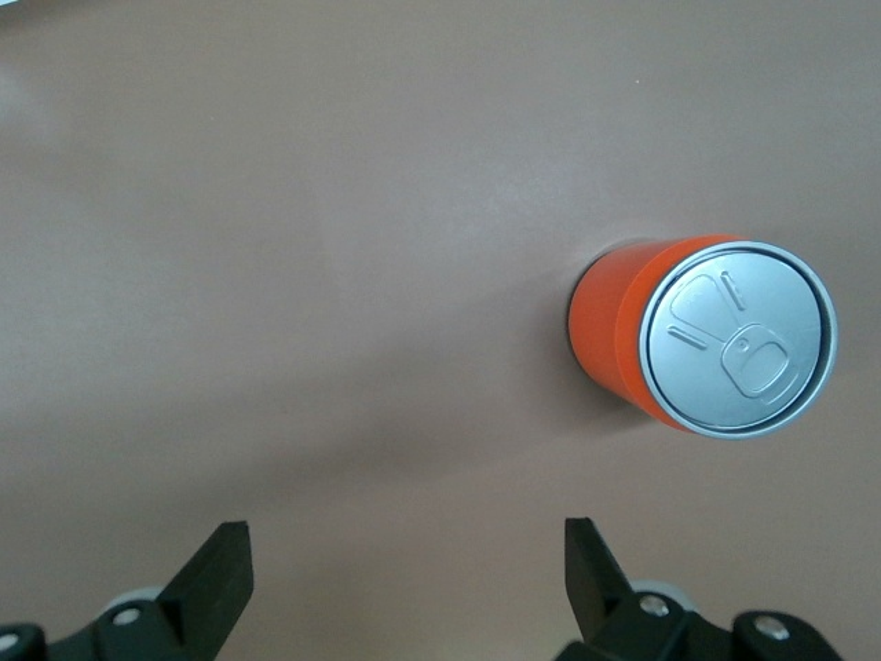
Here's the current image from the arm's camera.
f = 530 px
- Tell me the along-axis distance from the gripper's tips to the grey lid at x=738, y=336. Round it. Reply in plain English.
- In the pointing direction, the distance still to close between the jaws and the grey lid at x=738, y=336 is 27 cm.
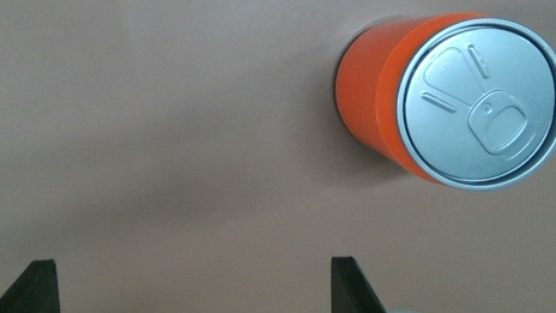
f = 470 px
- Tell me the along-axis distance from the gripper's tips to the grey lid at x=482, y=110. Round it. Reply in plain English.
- In the pointing direction, the distance still to close between the jaws and the grey lid at x=482, y=110 is 28 cm.
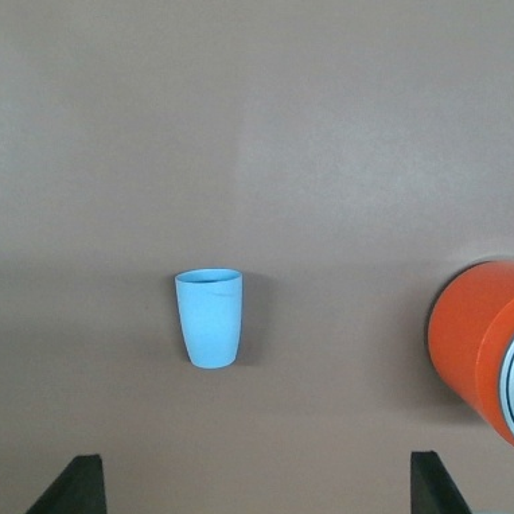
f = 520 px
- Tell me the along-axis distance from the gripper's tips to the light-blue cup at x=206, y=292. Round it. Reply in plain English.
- In the pointing direction, the distance still to close between the jaws and the light-blue cup at x=206, y=292 is 42 cm.
